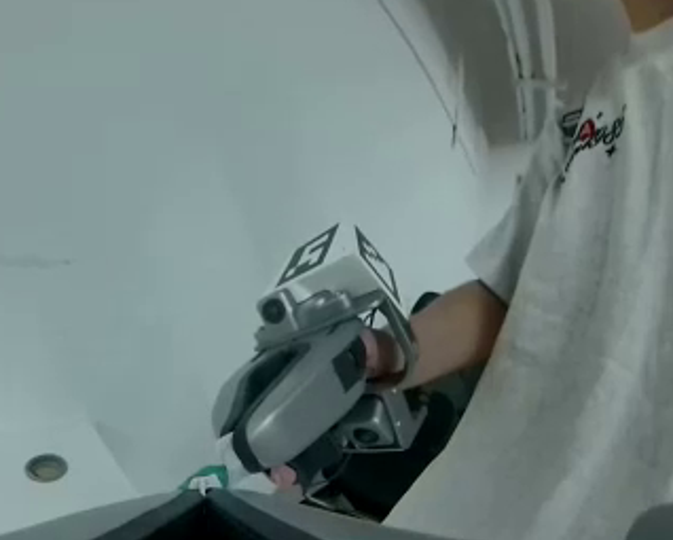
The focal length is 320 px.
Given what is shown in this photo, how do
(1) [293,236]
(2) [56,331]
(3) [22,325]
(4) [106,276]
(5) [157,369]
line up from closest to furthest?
(3) [22,325] → (2) [56,331] → (4) [106,276] → (5) [157,369] → (1) [293,236]

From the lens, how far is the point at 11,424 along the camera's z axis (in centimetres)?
30.3

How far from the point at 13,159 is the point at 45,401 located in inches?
16.23

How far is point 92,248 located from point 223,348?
1.325 feet

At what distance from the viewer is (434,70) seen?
1.667 meters

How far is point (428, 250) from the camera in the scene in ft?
6.176

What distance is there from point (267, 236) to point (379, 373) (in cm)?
62.3

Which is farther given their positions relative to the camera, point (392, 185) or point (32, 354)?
point (392, 185)

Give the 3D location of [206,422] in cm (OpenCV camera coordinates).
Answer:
(-31.5, 39.3, 71.4)

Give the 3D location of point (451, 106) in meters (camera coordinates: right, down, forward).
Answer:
(0.691, -0.918, 1.881)

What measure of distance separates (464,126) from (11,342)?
2391mm

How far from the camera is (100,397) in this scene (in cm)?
45.4

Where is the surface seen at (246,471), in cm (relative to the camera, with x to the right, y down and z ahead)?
(-3.2, 8.3, 11.4)

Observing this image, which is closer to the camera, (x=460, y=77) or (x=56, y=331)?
(x=56, y=331)

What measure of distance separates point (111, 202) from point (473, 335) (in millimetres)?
555

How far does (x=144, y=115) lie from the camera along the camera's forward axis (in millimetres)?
478

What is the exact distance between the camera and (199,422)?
69.4cm

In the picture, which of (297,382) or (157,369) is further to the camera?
(157,369)

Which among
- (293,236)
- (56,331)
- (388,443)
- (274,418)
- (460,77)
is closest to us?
(274,418)

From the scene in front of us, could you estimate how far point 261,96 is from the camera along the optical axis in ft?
2.330

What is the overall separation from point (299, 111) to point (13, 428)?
0.962 meters

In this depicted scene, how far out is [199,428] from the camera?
0.697 metres

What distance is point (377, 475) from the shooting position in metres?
1.292
